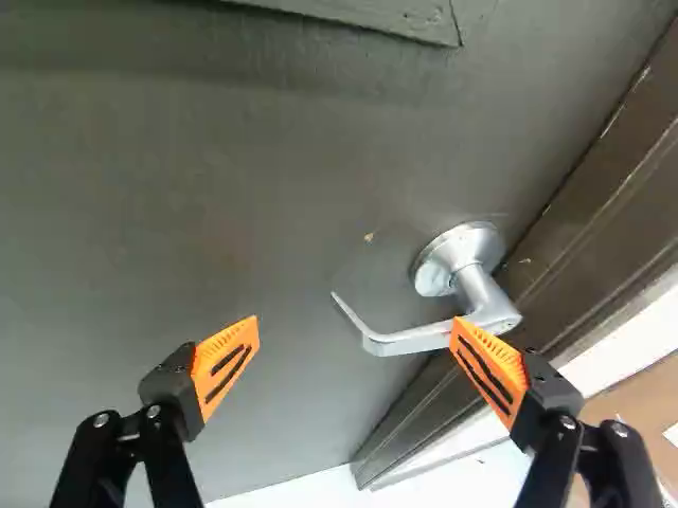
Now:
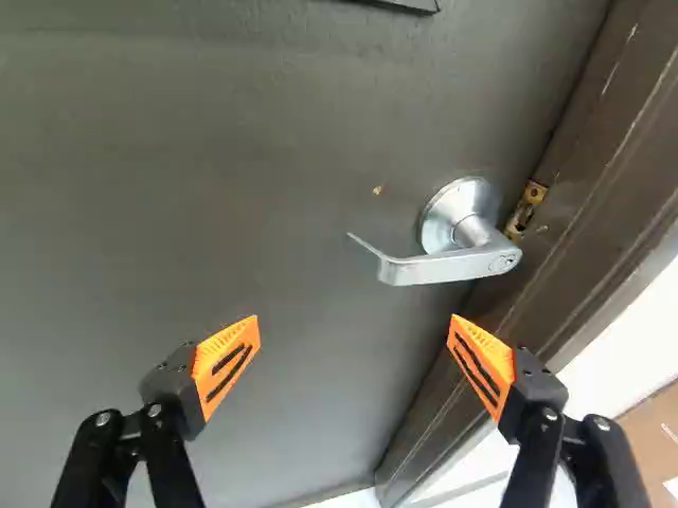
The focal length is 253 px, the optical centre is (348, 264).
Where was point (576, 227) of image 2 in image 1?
[560, 266]
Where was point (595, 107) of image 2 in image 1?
[595, 148]
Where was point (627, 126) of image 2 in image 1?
[625, 176]
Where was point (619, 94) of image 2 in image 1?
[621, 140]
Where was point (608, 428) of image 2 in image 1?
on the gripper
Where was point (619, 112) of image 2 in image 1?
[618, 159]
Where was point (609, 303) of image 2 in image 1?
[582, 342]
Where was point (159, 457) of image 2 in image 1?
on the gripper
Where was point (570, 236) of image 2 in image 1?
[553, 274]
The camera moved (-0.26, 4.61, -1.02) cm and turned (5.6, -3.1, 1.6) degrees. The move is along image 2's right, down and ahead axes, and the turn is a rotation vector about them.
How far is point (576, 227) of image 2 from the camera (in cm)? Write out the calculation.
In image 1: (560, 266)
Lens distortion: small
With the camera's turn undone = (560, 266) rotated by (-5.6, 3.1, -1.6) degrees = (586, 285)
Parallax in y = 285 - 227 = 58 px
Pixels from centre = 285 - 264 = 21 px
Depth = (focal length × move down - pixels from centre × move ahead) / parallax = (253 × 4.61 - 21 × (-1.02)) / 58 = (1166.33 - (-21.42)) / 58 = 1187.75 / 58 = 20.5 cm
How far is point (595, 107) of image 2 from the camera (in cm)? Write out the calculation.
In image 1: (595, 148)
Lens distortion: too large to triangulate
Depth by eye ≈ 17.6 cm
